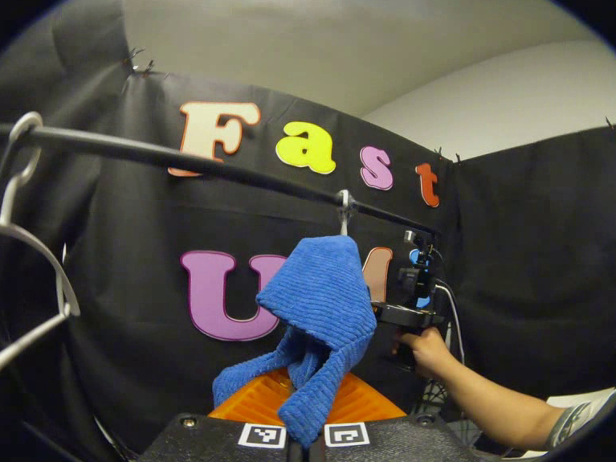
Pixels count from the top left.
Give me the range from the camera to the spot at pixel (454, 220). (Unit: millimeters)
Approx. 1191 mm.

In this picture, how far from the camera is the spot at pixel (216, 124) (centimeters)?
Approx. 71 cm.

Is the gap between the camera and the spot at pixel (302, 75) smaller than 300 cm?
Yes.

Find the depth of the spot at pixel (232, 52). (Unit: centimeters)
Approx. 145 cm.

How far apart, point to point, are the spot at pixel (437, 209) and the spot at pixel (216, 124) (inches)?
Approx. 42 in.

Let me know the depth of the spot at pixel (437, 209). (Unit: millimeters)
Approx. 1153 mm.

